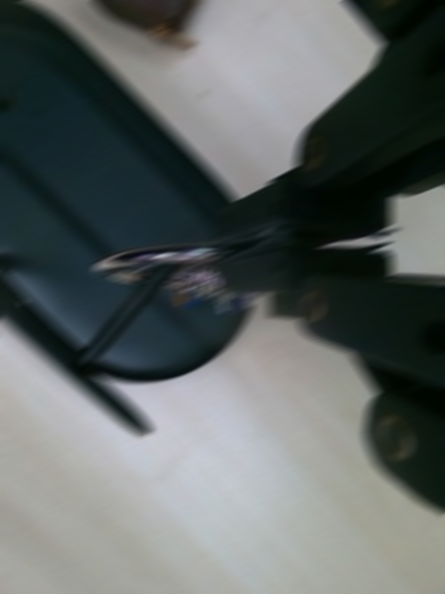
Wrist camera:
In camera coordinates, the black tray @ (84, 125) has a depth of 288 mm.
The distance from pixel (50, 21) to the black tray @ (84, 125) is 80 mm.
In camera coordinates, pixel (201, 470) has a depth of 286 mm.
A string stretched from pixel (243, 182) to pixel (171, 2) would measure 133 mm.
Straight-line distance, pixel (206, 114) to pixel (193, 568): 330 mm.
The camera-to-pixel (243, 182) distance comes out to 306 mm.
